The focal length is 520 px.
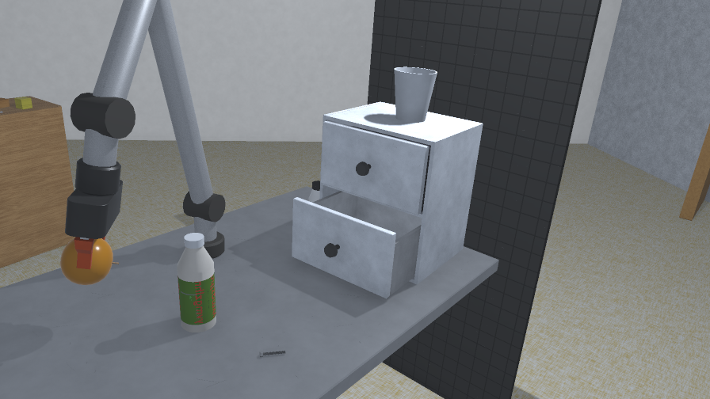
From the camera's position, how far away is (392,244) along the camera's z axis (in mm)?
935

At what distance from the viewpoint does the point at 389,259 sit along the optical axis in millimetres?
945

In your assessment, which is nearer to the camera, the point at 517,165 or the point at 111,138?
the point at 111,138

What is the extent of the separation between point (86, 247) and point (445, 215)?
65.2cm

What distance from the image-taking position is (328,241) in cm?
102.4

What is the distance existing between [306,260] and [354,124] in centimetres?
29.3

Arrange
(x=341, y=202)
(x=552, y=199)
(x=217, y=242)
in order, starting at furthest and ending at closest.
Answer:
(x=552, y=199)
(x=341, y=202)
(x=217, y=242)

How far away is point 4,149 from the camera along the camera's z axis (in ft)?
7.175

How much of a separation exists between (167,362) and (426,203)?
516 mm

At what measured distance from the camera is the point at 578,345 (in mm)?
2062

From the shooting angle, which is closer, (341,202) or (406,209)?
(406,209)

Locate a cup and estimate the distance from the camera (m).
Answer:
(413, 93), 1.033 m

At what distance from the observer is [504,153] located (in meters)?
1.388

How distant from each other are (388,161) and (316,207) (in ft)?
0.544

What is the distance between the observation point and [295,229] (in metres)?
1.071

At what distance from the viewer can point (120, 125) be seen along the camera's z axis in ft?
2.437

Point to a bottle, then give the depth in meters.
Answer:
[196, 286], 0.829 meters

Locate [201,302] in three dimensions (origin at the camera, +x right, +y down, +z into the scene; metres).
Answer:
(-0.247, 0.166, 0.843)

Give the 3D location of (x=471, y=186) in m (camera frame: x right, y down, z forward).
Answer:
(0.255, -0.028, 1.143)
